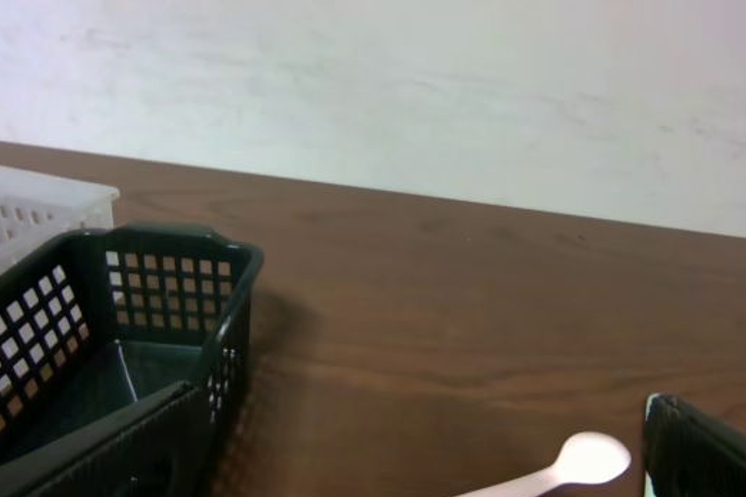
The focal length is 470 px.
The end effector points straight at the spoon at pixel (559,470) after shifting 84 mm right and 169 mm down.
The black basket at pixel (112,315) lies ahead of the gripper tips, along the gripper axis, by 198 mm.
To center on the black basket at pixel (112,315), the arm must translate left.
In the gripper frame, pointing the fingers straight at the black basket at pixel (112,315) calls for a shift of 215 mm left and 98 mm down.
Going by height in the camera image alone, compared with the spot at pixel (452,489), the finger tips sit higher.
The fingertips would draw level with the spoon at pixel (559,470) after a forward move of 134 mm.
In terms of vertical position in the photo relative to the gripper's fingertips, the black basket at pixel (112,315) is further up.
